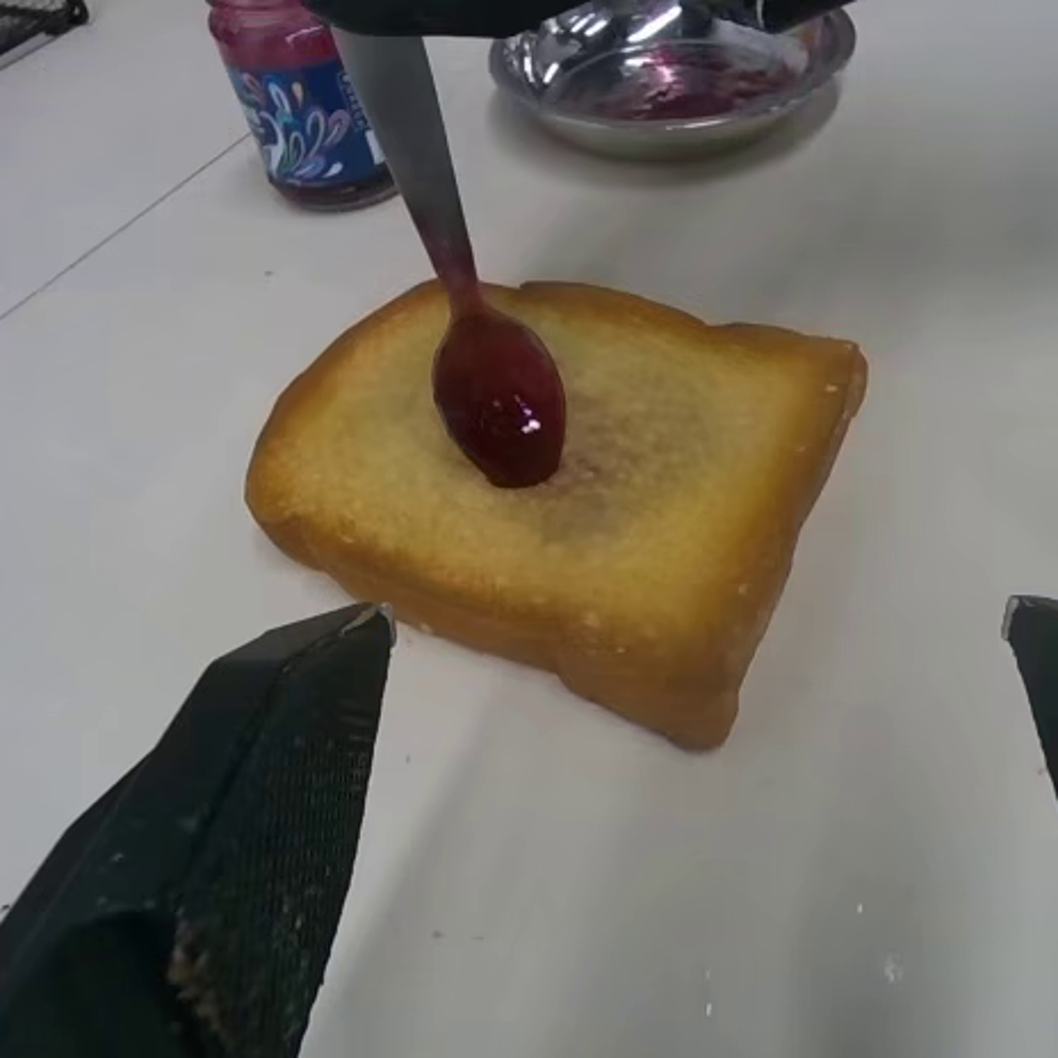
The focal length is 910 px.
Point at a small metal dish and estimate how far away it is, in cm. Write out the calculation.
Position in the image: (666, 80)
Edges: (492, 76), (825, 85)
Apparent span = sqrt((825 - 492)^2 + (85 - 76)^2) = 333 px
Actual span: about 12.6 cm
Distance from the camera = focal length * actual span / apparent span = 910 * 12.6 / 333 = 34.4 cm
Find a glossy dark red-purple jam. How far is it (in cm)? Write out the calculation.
Position in the image: (495, 377)
Edges: (466, 312), (535, 484)
Apparent span = sqrt((535 - 466)^2 + (484 - 312)^2) = 185 px
Actual span: about 4.2 cm
Distance from the camera = focal length * actual span / apparent span = 910 * 4.2 / 185 = 20.7 cm
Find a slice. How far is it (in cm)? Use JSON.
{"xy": [625, 575], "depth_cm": 19.2}
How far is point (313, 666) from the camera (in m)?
0.079
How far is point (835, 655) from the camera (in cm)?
20.0
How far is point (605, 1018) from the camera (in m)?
0.159
